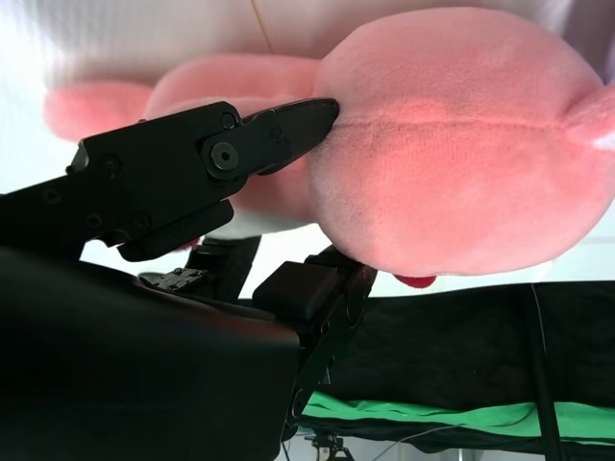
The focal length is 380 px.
Looking through the camera, pixel x=313, y=39 is about 16.3 cm away.
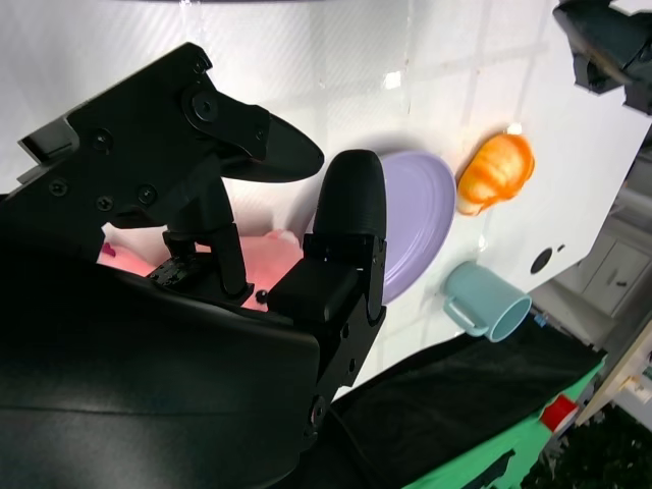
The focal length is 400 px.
Looking through the camera, pixel x=148, y=389 is about 5.8 cm away.
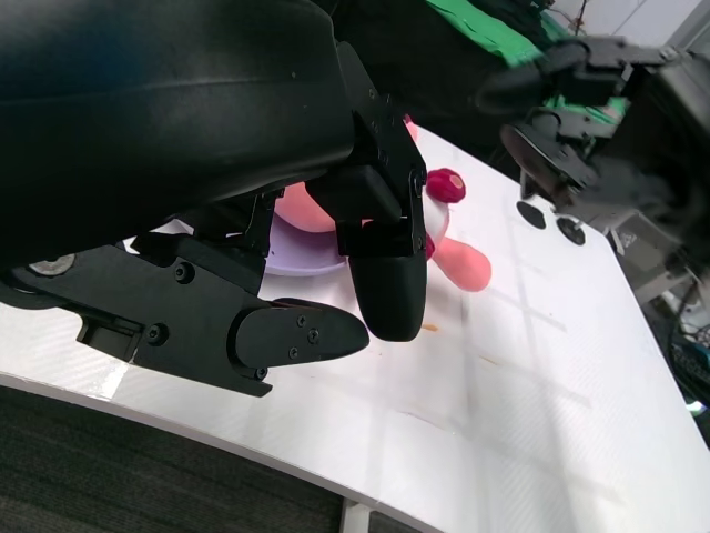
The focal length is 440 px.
Looking through the camera, pixel x=607, y=143 is about 23.7 cm away.
